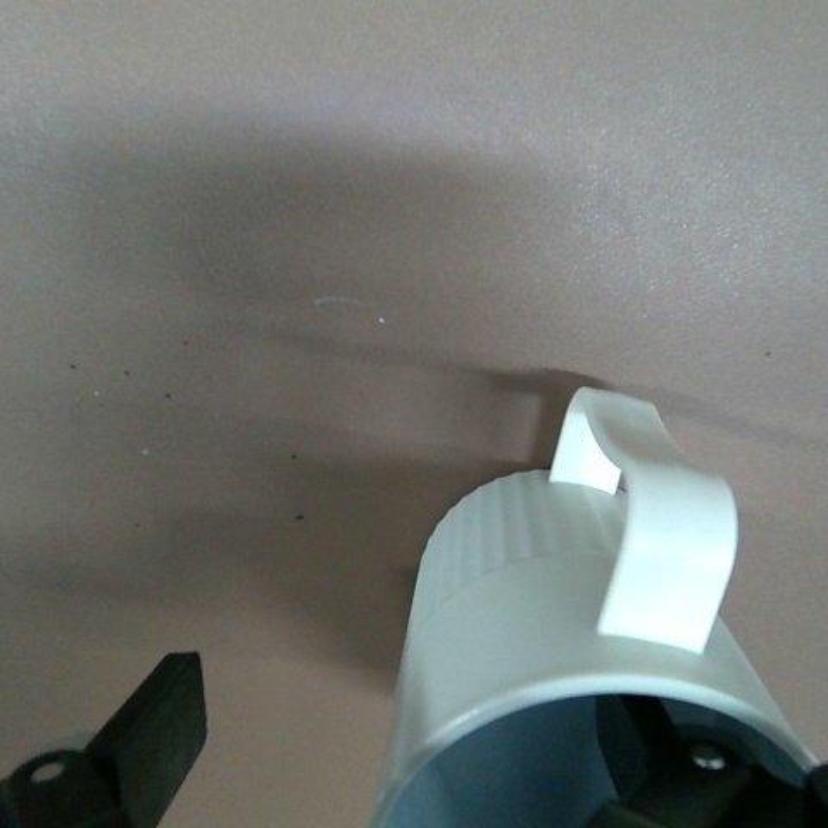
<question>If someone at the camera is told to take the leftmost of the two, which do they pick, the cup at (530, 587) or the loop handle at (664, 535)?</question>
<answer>the cup</answer>
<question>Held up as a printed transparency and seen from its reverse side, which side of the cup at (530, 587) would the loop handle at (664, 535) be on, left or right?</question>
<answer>left</answer>
